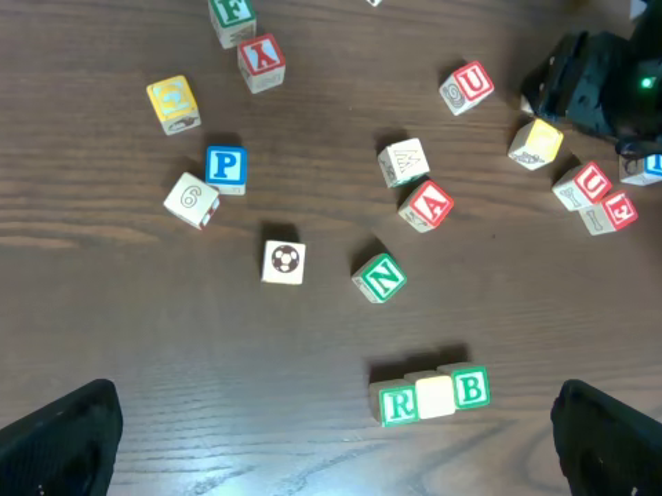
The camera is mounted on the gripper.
Q: My fingers vs the green-edged cube located at (469,374): how far apart, left to right in mm?
A: 109mm right
Q: What is the remaining forward travel for the fingers to reach the green-edged cube located at (469,374) in mm?
A: 205mm
Q: Relative to the gripper, how far over to the left or right is the red-lettered cube located at (429,204) in mm?
A: 79mm right
